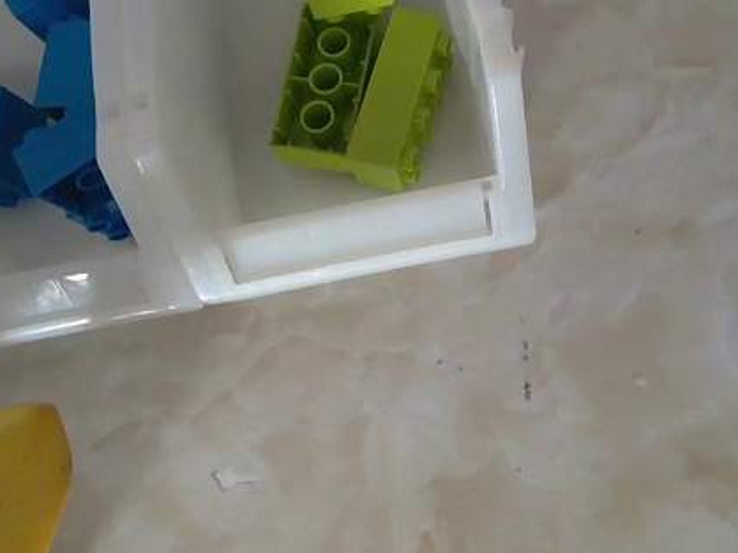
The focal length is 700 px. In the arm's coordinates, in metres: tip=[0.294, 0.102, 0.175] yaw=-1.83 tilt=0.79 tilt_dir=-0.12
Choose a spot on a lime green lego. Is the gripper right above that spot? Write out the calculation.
Lime green lego: at (329, 68)
Going straight down, the gripper lands at: (472, 422)
Gap right in the picture ≈ -0.051 m
Gap up in the picture ≈ 0.132 m
Picture right, in the arm's axes = (cos(yaw), sin(yaw)) = (cos(-1.83), sin(-1.83)) = (-0.256, -0.967)
Picture up, in the arm's axes = (-sin(yaw), cos(yaw)) = (0.967, -0.256)
Move = gap right × picture right + gap up × picture up = -0.051 × (-0.256, -0.967) + 0.132 × (0.967, -0.256) = (0.141, 0.016) m
New position = tip + move = (0.294, 0.102) + (0.141, 0.016) = (0.435, 0.118) m
Length of the move = √(0.141² + 0.016²) = 0.142 m
Lined up (within 0.02 m)? 0.142 ≥ 0.02, so no
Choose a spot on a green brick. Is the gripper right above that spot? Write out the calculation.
Green brick: at (415, 53)
Going straight down, the gripper lands at: (472, 422)
Gap right in the picture ≈ -0.015 m
Gap up in the picture ≈ 0.131 m
Picture right, in the arm's axes = (cos(yaw), sin(yaw)) = (cos(-1.83), sin(-1.83)) = (-0.256, -0.967)
Picture up, in the arm's axes = (-sin(yaw), cos(yaw)) = (0.967, -0.256)
Move = gap right × picture right + gap up × picture up = -0.015 × (-0.256, -0.967) + 0.131 × (0.967, -0.256) = (0.131, -0.019) m
New position = tip + move = (0.294, 0.102) + (0.131, -0.019) = (0.425, 0.083) m
Length of the move = √(0.131² + (-0.019)²) = 0.132 m
Lined up (within 0.02 m)? 0.132 ≥ 0.02, so no
